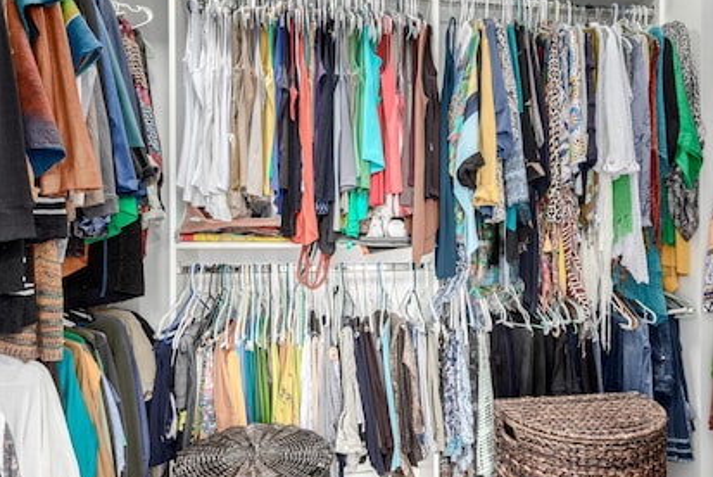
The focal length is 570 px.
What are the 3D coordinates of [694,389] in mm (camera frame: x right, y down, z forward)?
(1292, 577, 2094)

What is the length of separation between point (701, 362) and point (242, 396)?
1.70 m

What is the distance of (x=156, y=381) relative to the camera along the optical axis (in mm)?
2058

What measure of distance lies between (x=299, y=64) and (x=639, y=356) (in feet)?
5.43

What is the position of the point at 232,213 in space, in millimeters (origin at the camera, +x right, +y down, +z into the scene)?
(-441, -92, 2121)

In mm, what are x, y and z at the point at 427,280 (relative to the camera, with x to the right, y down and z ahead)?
(303, 177, 2402)

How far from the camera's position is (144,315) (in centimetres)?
255

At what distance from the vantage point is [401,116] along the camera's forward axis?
208 centimetres

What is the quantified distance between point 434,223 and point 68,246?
45.0 inches

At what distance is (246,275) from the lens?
7.62 feet

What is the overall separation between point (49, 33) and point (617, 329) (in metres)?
2.05

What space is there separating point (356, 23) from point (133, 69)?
0.78 m

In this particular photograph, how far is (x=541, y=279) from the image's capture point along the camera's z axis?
2.08m

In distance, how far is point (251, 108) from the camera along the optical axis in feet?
6.75

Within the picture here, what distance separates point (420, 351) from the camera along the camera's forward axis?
213 centimetres

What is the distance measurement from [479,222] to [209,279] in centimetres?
107

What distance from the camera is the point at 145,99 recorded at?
186 cm

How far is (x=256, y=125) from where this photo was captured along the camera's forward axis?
2.04m
